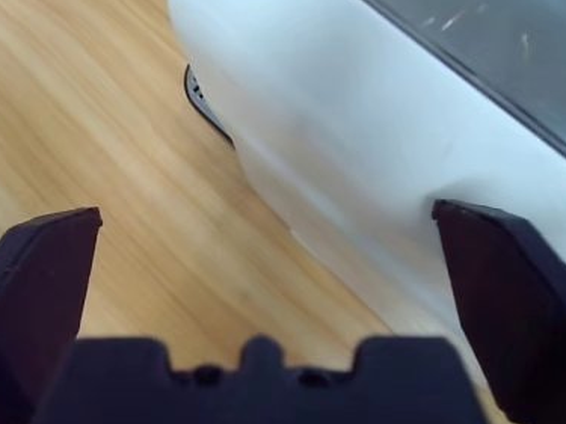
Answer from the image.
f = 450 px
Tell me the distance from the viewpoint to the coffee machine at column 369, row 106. 12.8 cm
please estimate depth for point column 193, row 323 31.3 cm
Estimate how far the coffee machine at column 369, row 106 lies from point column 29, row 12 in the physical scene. 36.3 cm
